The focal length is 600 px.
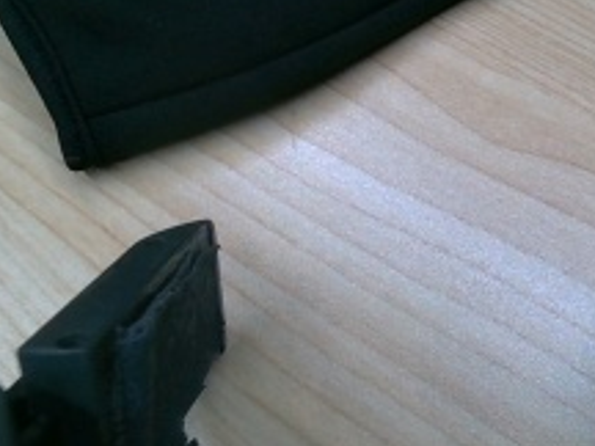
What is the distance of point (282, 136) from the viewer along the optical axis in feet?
0.413

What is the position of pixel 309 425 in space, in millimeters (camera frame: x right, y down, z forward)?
(2, 33, 99)

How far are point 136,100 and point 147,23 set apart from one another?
0.056 ft

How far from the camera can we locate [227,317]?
4.31 inches

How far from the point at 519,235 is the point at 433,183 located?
2.0cm

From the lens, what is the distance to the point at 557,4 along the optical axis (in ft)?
0.437

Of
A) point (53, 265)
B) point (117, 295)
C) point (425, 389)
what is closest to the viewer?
point (117, 295)

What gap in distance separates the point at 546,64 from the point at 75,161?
3.92 inches

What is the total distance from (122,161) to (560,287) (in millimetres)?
89

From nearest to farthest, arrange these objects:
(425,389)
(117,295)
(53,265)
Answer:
(117,295) < (425,389) < (53,265)

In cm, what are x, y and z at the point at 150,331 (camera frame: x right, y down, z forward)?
(-1.5, 1.1, 6.6)

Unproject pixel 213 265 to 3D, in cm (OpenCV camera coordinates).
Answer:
(-1.1, 0.6, 8.6)

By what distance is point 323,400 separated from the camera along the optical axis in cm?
10.0

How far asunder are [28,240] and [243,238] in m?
0.041

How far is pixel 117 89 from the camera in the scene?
0.121 meters

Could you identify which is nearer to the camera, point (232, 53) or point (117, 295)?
point (117, 295)

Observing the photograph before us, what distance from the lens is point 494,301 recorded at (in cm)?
10.3

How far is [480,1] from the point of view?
0.137 m

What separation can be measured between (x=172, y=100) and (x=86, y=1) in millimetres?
27

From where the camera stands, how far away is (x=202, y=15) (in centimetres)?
12.7

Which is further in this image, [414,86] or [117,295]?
[414,86]

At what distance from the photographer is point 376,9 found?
0.129 metres
